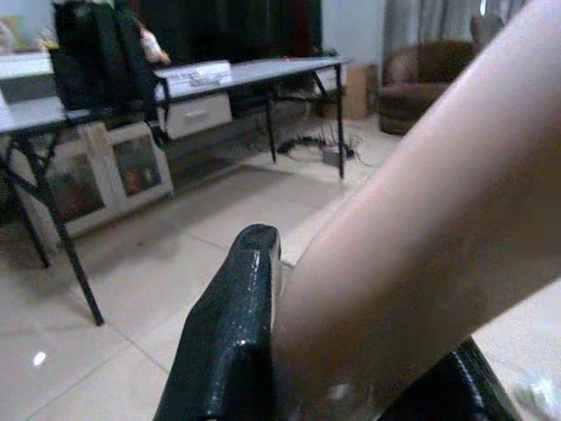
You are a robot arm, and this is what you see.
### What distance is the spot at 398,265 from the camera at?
6 centimetres

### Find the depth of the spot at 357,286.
6 centimetres

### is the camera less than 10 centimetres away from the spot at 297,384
yep

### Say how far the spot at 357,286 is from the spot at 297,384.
2 centimetres

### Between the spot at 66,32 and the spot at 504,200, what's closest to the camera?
the spot at 504,200

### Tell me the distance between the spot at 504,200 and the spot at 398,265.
2 centimetres

